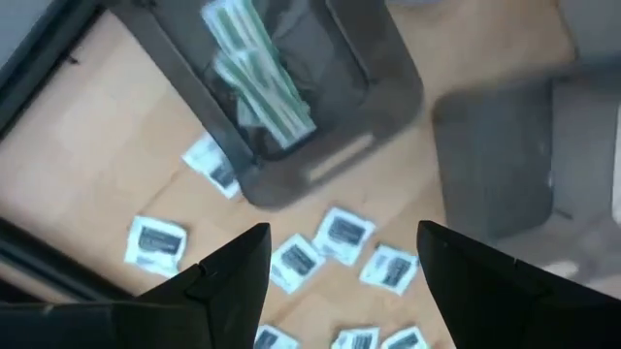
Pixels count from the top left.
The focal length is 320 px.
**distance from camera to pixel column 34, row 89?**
Estimated at 235mm.

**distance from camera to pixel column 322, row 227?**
Estimated at 312mm.

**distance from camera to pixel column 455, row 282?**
Estimated at 82mm.

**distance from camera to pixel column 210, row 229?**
Estimated at 297mm.

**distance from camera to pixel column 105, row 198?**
Estimated at 275mm.

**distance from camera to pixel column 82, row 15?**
Estimated at 225mm.

